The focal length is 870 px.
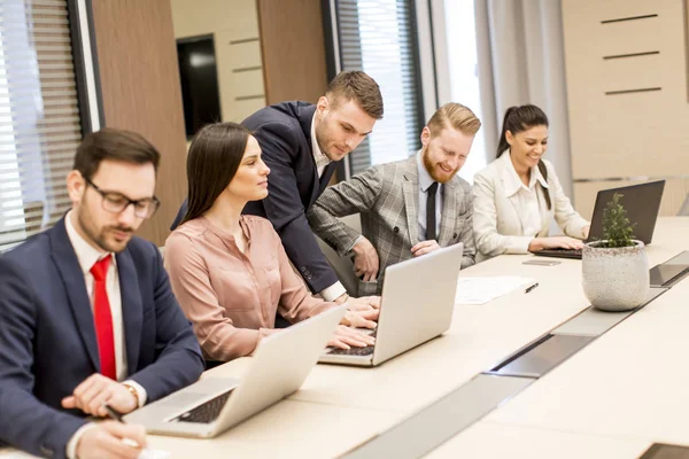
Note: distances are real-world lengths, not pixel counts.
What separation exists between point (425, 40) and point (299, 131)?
3.22 metres

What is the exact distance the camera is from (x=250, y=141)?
2.45 metres

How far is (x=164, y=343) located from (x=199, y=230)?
0.46 m

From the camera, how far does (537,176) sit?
3.91 meters

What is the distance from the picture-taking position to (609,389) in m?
1.74

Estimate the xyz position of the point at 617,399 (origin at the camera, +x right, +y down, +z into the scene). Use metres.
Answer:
(0.53, 0.33, 1.67)

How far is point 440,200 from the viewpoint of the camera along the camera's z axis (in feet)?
11.5

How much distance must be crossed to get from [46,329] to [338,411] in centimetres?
60

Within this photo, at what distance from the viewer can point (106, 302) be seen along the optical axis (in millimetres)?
1829

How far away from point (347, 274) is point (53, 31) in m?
1.64

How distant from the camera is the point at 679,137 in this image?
16.3ft

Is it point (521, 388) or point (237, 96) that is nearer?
point (521, 388)

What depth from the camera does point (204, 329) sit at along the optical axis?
89.0 inches

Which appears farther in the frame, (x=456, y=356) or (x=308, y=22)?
(x=308, y=22)

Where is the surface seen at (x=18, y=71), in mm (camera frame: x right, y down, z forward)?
(-1334, -647, 3549)

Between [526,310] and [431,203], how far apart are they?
3.36ft

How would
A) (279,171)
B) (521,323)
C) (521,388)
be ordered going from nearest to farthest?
(521,388)
(521,323)
(279,171)

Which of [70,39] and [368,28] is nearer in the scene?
[70,39]

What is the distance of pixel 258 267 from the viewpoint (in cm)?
246

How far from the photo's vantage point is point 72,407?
1.72m

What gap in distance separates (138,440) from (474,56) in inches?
200

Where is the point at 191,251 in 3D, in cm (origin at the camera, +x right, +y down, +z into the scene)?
(-41, 6, 231)

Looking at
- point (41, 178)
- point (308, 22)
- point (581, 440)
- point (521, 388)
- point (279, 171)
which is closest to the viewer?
point (581, 440)
